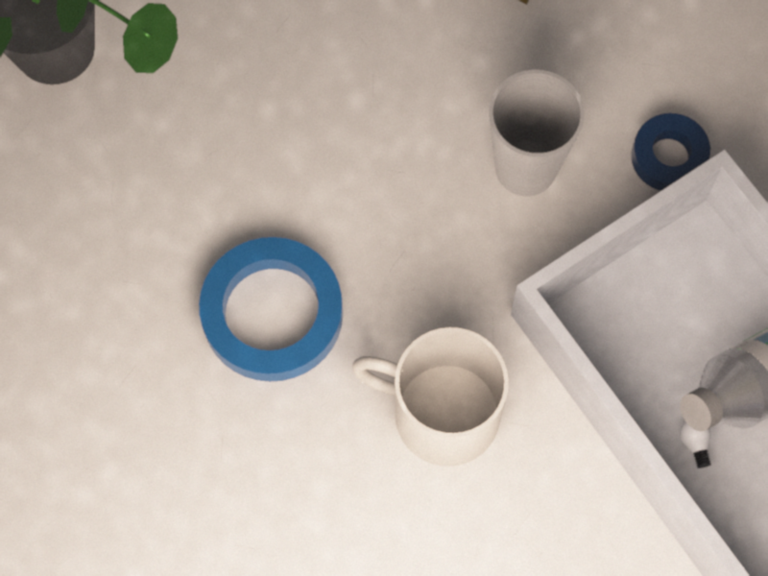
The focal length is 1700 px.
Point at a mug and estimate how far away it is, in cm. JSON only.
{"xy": [444, 394], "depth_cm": 134.4}
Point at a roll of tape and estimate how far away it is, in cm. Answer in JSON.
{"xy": [254, 262], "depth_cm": 135.8}
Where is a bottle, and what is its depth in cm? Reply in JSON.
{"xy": [732, 388], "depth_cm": 125.1}
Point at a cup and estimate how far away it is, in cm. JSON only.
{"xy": [535, 128], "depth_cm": 139.1}
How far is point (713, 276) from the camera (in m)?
1.374
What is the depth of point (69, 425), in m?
1.341
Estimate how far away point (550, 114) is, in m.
1.362
